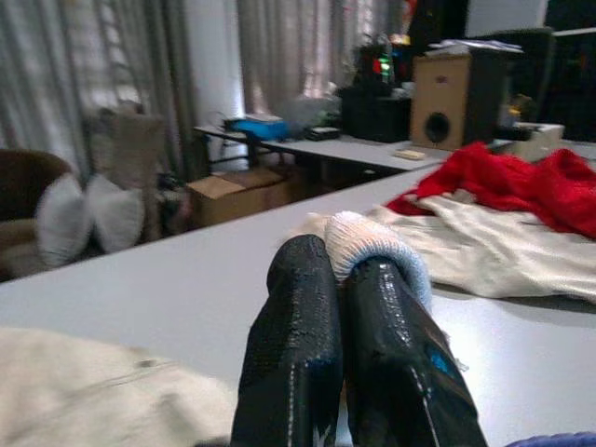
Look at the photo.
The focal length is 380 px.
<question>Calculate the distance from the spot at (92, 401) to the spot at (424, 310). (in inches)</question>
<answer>11.9</answer>
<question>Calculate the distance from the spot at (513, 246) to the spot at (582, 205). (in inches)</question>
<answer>4.2</answer>
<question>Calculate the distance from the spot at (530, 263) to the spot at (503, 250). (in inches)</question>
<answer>1.5</answer>
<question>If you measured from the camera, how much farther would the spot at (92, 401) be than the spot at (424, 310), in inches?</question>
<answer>8.3</answer>
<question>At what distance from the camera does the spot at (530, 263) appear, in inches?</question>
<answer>20.1</answer>
